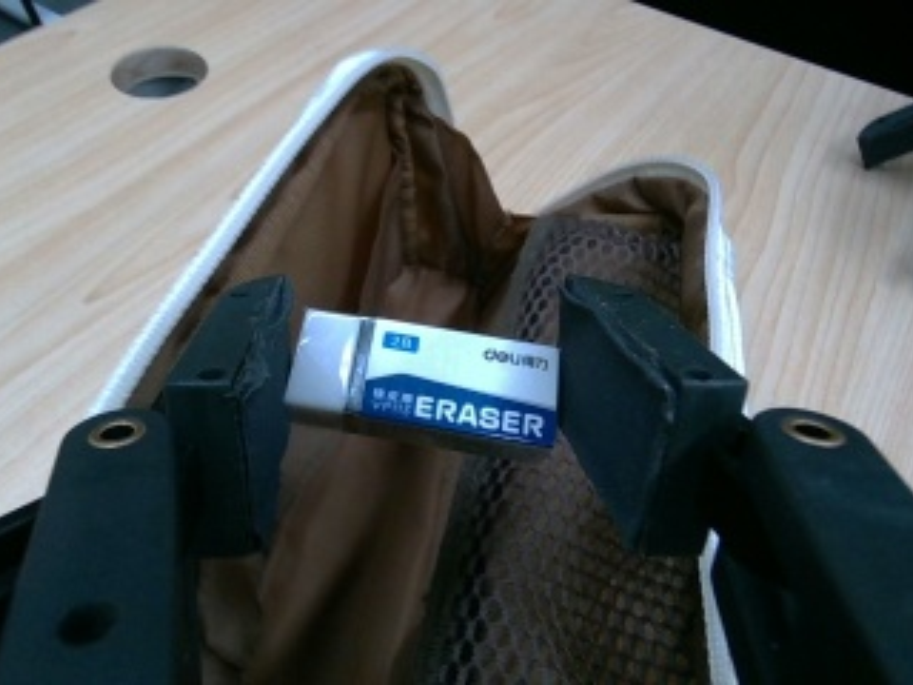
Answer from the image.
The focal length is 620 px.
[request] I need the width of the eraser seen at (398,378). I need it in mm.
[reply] 19 mm
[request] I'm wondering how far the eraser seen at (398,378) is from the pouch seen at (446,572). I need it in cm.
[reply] 5.0 cm
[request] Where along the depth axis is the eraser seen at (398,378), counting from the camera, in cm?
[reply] 10.3 cm
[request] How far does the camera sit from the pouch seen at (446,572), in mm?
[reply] 129 mm
